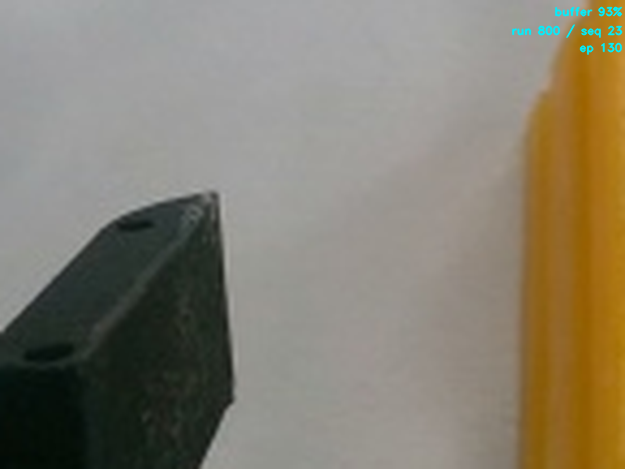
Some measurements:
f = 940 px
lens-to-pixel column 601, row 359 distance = 0.135 metres.
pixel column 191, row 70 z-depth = 0.232 metres.
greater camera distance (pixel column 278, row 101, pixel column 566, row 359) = Pixel column 278, row 101.
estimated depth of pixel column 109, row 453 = 0.080 metres.
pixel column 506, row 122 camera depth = 0.226 metres.
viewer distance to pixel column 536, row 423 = 0.187 metres.
